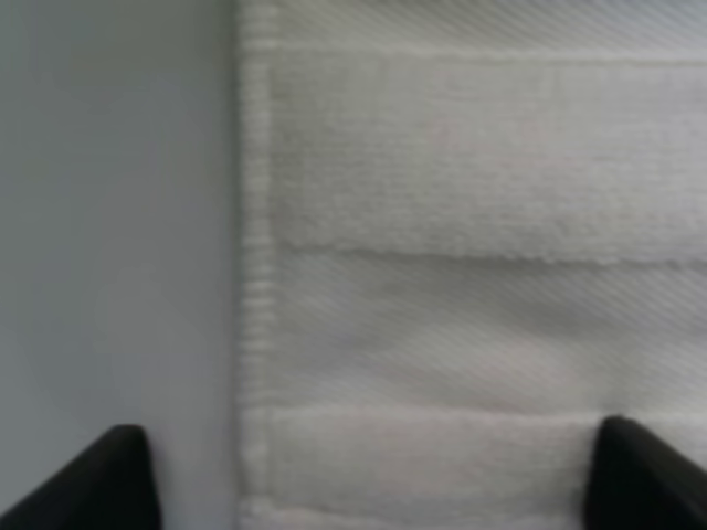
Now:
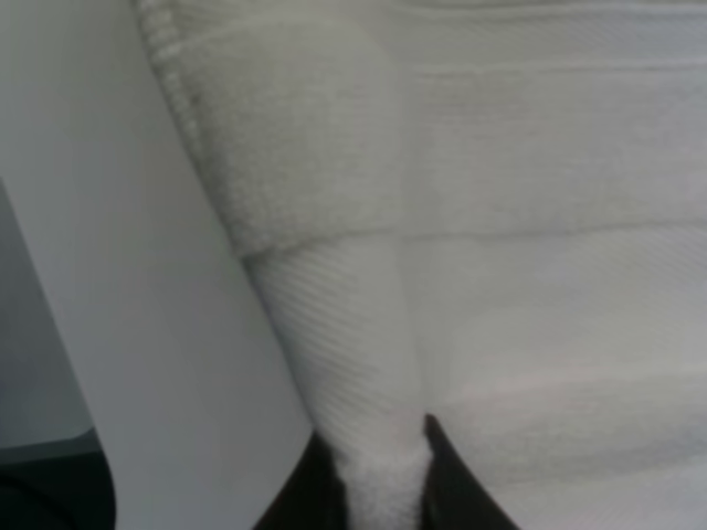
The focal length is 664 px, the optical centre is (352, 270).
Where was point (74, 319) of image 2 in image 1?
out of view
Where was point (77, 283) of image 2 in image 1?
out of view
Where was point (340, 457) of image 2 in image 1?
moved
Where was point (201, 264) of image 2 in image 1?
out of view
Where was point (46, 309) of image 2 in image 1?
out of view
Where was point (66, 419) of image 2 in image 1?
out of view
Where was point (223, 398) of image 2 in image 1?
out of view
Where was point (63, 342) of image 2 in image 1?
out of view
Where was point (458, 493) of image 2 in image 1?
on the gripper
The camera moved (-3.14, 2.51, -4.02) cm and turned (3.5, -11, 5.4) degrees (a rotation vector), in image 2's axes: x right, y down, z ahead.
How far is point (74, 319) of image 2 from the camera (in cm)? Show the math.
In image 1: out of view, so can't triangulate
Estimated depth: about 19.2 cm
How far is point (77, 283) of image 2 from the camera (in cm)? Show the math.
In image 1: out of view, so can't triangulate
Estimated depth: about 18.8 cm
